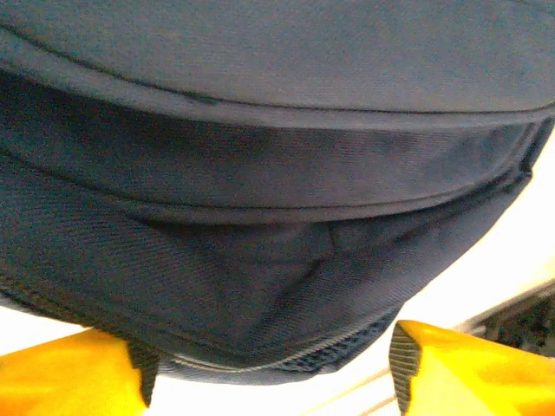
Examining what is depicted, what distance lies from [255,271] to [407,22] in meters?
0.079

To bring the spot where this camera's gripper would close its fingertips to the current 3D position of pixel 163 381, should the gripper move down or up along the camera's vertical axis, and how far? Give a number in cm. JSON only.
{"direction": "down", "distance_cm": 5.3}

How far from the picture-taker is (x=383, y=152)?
0.119m

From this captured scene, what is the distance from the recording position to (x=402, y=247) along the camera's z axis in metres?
0.122

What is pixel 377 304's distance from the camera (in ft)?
0.364

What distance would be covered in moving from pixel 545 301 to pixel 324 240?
347 mm

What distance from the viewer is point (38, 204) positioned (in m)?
0.070

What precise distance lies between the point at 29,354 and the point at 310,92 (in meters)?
0.081

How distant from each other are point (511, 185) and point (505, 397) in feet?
0.416

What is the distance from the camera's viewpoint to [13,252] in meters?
0.066

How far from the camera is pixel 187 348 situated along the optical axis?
0.083m

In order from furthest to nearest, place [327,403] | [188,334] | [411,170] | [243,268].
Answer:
[327,403]
[411,170]
[243,268]
[188,334]

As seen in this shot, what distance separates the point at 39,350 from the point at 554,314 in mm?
427

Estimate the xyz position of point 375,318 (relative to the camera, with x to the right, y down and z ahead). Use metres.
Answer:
(0.034, 0.036, 0.113)

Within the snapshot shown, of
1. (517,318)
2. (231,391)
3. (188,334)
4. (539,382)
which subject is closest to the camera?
(539,382)

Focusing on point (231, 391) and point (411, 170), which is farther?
point (231, 391)

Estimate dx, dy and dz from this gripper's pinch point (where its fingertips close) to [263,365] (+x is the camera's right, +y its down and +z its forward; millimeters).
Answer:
(-3, 8, 0)

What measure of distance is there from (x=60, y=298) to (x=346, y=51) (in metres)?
0.083

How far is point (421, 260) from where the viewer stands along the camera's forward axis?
0.395 feet

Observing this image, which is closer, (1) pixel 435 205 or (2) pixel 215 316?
(2) pixel 215 316

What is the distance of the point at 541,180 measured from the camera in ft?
0.996

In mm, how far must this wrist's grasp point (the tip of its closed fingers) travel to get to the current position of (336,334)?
22

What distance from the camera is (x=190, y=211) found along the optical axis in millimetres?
92

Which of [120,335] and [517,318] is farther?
[517,318]

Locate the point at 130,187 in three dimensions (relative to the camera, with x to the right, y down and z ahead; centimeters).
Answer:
(-3.5, -0.6, 8.5)

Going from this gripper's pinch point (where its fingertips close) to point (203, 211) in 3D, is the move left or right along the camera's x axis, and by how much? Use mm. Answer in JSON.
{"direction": "left", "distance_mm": 20}

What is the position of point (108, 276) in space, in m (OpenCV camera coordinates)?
(-0.036, 0.014, 0.074)
